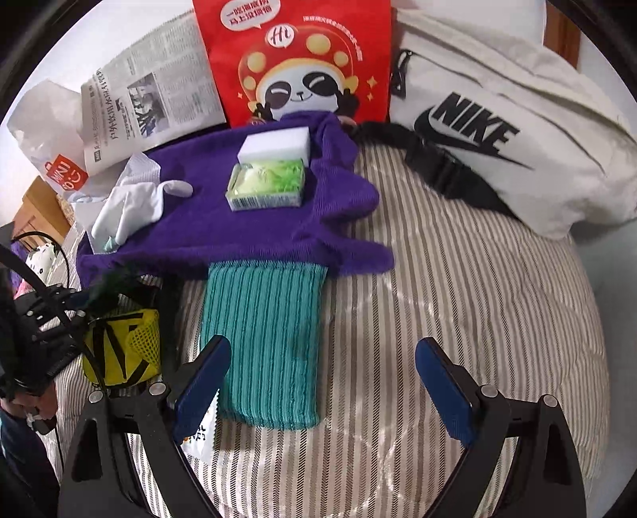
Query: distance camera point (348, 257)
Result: 7.1in.
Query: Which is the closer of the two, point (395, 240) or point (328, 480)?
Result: Point (328, 480).
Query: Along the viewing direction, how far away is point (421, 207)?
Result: 8.9in.
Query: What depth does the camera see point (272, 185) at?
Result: 8.6in.
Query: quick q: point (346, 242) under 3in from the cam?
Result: No.
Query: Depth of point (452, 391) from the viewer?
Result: 2.8in.
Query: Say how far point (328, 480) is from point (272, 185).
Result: 9.7in.
